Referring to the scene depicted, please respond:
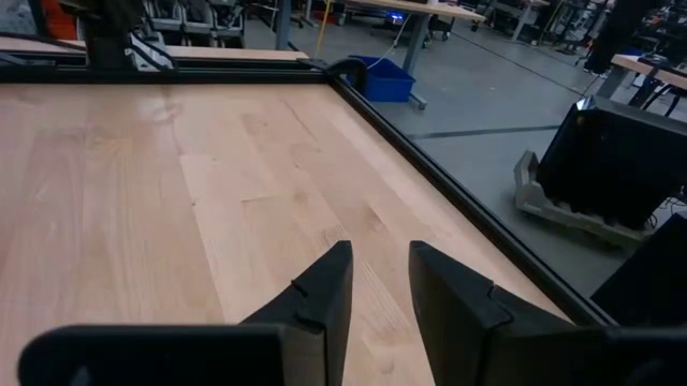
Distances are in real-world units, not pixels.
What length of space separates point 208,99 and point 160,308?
0.37 metres

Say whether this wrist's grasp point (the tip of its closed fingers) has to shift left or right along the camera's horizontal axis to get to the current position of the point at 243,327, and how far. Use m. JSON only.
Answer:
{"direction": "left", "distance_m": 0.021}

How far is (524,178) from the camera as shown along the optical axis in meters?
1.97

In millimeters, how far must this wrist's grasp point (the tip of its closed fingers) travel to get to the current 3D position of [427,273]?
25

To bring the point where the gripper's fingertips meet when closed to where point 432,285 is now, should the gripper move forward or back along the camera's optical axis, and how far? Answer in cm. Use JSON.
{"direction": "back", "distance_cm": 2.6}

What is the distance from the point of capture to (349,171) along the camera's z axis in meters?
0.46

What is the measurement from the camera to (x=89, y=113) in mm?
443

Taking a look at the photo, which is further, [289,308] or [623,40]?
[623,40]

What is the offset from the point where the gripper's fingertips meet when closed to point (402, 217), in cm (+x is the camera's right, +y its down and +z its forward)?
(5.6, 0.7, 30.0)

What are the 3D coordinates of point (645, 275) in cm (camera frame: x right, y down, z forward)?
(109.9, 29.3, 126.0)

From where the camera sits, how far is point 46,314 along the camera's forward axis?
0.24m

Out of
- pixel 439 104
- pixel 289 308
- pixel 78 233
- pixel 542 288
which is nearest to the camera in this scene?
pixel 289 308

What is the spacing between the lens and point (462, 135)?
2601 mm

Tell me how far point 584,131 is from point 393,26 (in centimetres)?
330.8

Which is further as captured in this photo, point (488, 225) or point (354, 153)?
point (354, 153)

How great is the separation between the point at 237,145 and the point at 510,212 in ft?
5.96

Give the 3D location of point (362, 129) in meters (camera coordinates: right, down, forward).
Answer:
(0.028, -0.107, 0.565)

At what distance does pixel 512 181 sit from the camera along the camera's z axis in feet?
7.21

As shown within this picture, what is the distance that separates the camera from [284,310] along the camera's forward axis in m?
0.06

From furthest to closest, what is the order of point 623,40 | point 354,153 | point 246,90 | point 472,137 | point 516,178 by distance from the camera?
point 623,40 → point 472,137 → point 516,178 → point 246,90 → point 354,153

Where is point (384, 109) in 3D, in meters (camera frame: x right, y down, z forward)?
(0.306, -0.654, 2.671)

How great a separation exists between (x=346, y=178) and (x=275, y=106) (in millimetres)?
204

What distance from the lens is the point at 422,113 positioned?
9.132ft

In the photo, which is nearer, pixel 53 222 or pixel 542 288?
pixel 53 222

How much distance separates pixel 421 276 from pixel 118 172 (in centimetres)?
38.6

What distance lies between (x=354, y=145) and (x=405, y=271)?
235mm

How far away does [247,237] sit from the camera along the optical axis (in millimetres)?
336
